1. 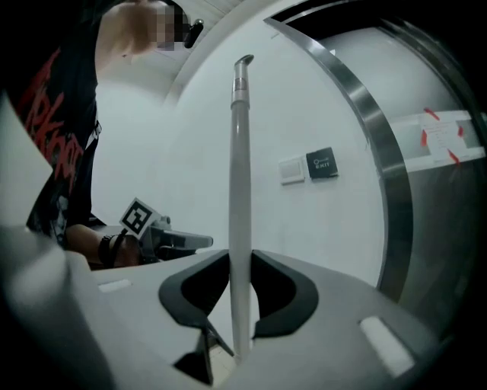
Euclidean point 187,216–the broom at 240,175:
1.04 metres.
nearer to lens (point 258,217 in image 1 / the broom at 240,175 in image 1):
The broom at 240,175 in image 1.
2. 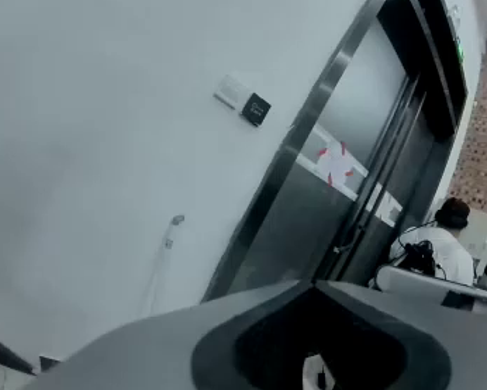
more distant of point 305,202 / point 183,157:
Point 305,202.
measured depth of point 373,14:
0.73 metres.
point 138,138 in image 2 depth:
0.63 metres.
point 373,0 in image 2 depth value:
0.70 metres.
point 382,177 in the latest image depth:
1.49 metres.
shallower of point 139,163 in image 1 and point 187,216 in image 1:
Point 187,216 in image 1.
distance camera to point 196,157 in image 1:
0.90 metres.
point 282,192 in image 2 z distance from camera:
1.13 metres.
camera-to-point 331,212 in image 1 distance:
0.31 metres.
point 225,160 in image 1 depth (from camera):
0.65 metres.
